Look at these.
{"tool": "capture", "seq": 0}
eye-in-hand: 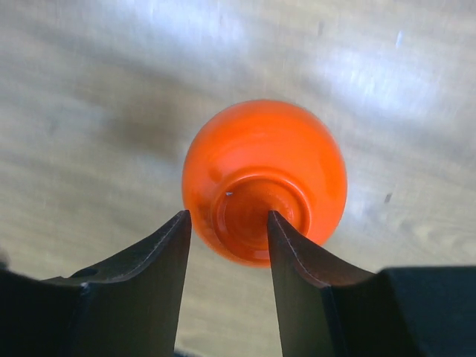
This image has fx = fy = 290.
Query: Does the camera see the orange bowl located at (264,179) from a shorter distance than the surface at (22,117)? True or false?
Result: True.
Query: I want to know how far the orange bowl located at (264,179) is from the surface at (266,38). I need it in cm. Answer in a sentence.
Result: As the crow flies, the orange bowl located at (264,179) to the surface at (266,38) is 9.0cm.
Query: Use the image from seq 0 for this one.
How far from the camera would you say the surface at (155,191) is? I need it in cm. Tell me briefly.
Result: The surface at (155,191) is at a depth of 21.3cm.
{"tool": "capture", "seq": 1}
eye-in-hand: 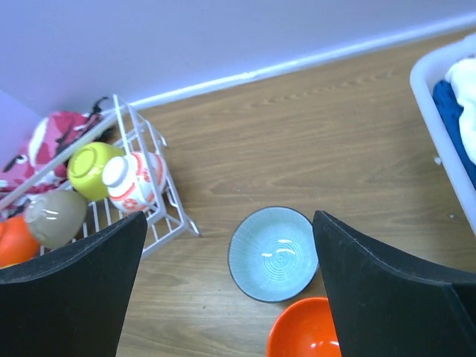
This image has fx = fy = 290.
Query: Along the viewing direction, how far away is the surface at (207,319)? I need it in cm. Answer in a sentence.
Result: Relative to the camera, the surface at (207,319) sits at a depth of 39.3cm.
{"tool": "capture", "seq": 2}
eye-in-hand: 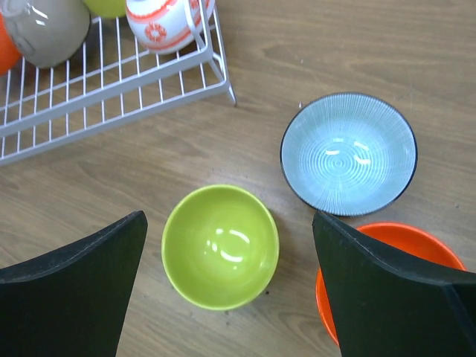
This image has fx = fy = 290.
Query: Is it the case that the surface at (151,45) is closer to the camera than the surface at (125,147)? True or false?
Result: True.
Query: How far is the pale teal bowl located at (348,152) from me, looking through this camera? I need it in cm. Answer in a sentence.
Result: The pale teal bowl located at (348,152) appears at a camera distance of 29.2cm.
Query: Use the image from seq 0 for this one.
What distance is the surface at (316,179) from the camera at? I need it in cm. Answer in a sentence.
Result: The z-distance from the camera to the surface at (316,179) is 15.0cm.
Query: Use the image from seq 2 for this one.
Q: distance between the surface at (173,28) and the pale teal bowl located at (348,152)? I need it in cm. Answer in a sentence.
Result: The actual distance between the surface at (173,28) and the pale teal bowl located at (348,152) is close to 22.8cm.
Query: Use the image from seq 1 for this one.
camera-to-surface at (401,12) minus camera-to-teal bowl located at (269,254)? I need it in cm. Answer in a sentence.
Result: The surface at (401,12) sits deeper in the scene than the teal bowl located at (269,254), by 7.8cm.
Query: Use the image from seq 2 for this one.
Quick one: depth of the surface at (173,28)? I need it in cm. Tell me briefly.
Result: Measured from the camera, the surface at (173,28) is 31.4cm away.
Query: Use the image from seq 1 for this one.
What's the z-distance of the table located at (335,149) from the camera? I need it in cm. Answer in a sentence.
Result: From where the picture was taken, the table located at (335,149) is about 43.2cm away.
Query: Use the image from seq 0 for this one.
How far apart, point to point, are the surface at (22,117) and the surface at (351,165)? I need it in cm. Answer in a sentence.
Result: The surface at (22,117) and the surface at (351,165) sit about 23.1cm from each other.
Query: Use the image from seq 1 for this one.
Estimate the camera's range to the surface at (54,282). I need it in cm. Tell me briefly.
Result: The depth of the surface at (54,282) is 7.7cm.
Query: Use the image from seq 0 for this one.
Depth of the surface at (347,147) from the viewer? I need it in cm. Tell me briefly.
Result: The depth of the surface at (347,147) is 19.2cm.
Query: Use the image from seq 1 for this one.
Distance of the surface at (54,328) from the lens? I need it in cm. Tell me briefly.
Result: The surface at (54,328) appears at a camera distance of 7.7cm.
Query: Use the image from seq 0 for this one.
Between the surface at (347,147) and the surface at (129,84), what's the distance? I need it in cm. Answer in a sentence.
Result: From the surface at (347,147) to the surface at (129,84) it is 14.9cm.
